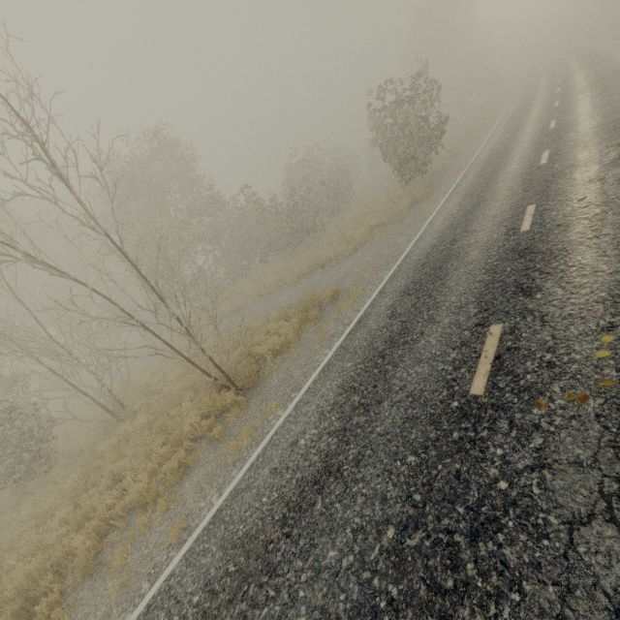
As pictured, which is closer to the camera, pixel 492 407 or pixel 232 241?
pixel 492 407

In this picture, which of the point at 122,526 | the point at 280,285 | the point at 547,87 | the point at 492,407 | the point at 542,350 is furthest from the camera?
the point at 547,87

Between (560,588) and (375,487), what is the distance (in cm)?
185

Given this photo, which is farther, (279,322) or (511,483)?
(279,322)

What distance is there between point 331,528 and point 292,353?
5.68 m

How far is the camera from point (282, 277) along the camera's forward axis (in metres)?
19.1

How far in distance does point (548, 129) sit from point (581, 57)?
23.7 meters

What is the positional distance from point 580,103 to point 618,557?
19022 mm

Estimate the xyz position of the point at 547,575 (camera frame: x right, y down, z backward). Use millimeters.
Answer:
(1867, 2088, -2434)

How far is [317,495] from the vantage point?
4.23m

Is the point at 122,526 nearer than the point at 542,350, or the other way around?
the point at 542,350

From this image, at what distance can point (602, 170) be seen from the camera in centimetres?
759

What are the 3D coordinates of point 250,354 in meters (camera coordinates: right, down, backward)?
(-2.12, 1.57, -11.03)

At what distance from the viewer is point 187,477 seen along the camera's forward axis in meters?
6.77

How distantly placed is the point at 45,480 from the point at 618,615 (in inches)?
621

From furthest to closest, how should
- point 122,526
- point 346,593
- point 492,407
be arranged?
1. point 122,526
2. point 492,407
3. point 346,593

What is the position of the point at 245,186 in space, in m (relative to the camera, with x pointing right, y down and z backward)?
(-4.79, -9.18, -23.05)

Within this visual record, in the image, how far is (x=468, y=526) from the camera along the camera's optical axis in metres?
2.98

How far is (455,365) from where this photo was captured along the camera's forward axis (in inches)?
189

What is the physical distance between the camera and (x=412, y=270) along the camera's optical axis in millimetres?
8867

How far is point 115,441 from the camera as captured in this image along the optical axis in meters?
10.1

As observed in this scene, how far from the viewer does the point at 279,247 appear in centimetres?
2459
